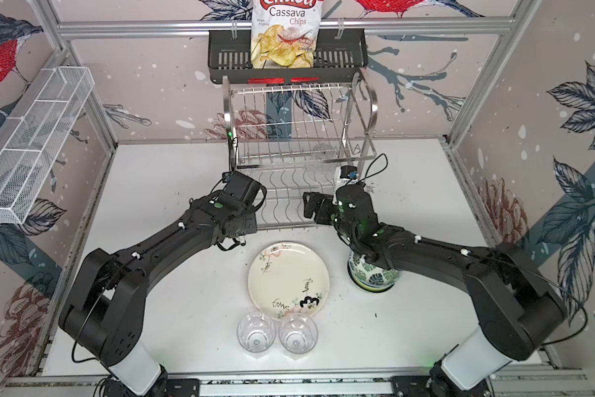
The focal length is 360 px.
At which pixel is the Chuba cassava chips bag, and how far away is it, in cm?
(287, 1), 84.1 cm
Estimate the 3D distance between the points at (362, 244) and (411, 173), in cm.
57.1
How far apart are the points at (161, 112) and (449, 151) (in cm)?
98.9
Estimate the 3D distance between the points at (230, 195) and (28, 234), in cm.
53.6
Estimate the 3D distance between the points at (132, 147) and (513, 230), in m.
1.197
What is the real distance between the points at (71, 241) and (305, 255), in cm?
67.8
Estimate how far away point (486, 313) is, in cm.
47.5
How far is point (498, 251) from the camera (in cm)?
50.2
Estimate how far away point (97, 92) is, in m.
1.124
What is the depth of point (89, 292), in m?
0.460
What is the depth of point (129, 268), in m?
0.472
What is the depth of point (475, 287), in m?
0.471
